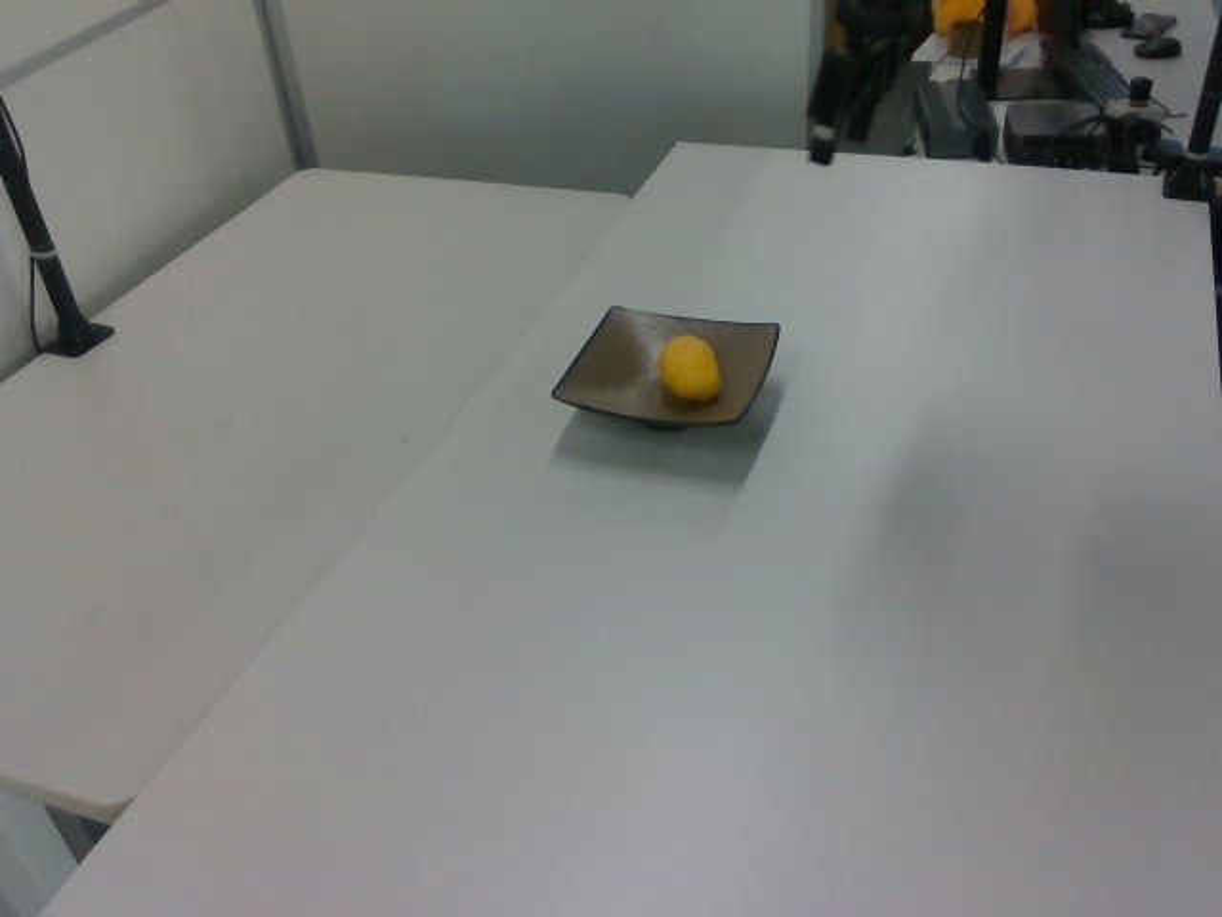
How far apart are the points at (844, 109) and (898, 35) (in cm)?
7.4
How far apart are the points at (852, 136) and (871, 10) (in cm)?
15.6
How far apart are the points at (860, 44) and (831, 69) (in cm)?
3.7
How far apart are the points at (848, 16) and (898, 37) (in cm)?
4.6
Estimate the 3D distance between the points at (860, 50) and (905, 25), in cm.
4.3
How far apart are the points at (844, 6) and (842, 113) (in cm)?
8.8
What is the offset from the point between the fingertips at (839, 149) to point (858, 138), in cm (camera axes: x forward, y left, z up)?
3.0, -2.4, 1.9
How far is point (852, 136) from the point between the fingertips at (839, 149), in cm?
4.3
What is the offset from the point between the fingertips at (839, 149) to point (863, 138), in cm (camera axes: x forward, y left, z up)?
2.7, -2.9, 1.8
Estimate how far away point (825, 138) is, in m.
1.032
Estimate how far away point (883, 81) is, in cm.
106.3
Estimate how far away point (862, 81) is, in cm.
101.8
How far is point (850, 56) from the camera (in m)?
0.980
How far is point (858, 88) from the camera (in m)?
1.018
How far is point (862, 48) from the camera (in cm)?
100.0
